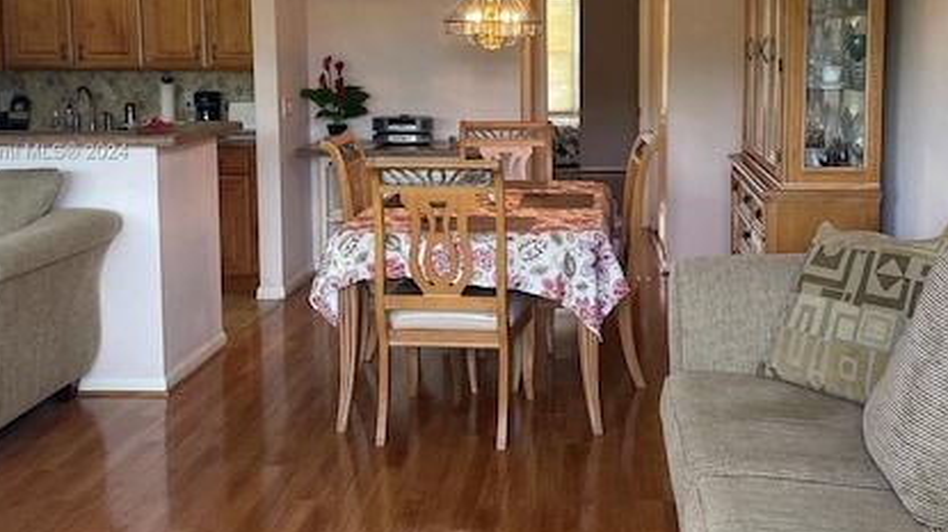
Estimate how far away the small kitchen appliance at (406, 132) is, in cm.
568.0
